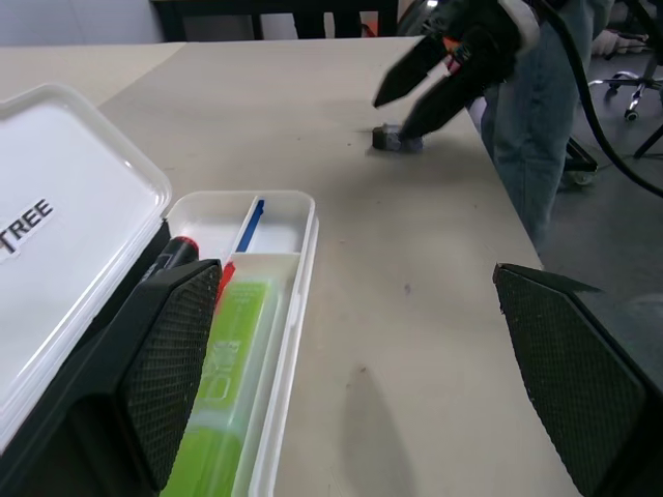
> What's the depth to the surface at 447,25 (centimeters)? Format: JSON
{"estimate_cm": 28}
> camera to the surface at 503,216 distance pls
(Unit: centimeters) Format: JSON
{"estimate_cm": 26}
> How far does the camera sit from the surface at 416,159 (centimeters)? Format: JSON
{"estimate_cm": 32}
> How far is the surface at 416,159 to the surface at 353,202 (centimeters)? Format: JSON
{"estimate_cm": 8}
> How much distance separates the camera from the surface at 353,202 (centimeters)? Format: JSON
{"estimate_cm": 27}
